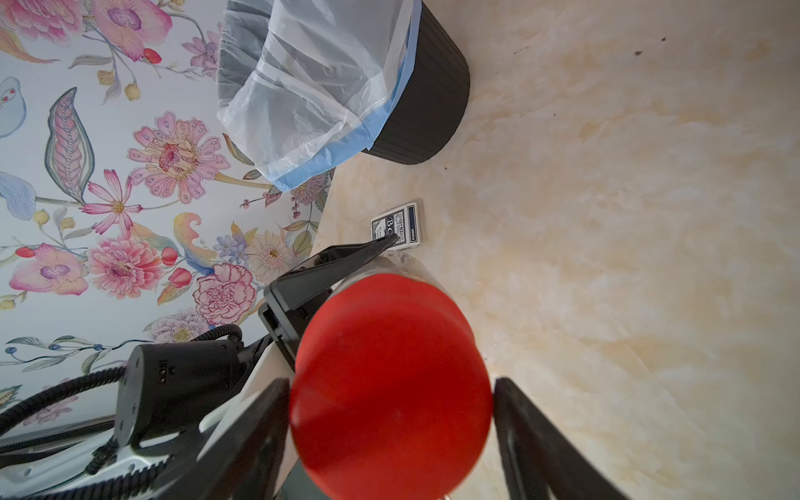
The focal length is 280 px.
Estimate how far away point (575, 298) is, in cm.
28.7
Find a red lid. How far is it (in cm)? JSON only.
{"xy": [390, 410], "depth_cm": 8.4}
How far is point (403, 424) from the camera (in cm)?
8.5
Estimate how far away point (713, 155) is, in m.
0.228
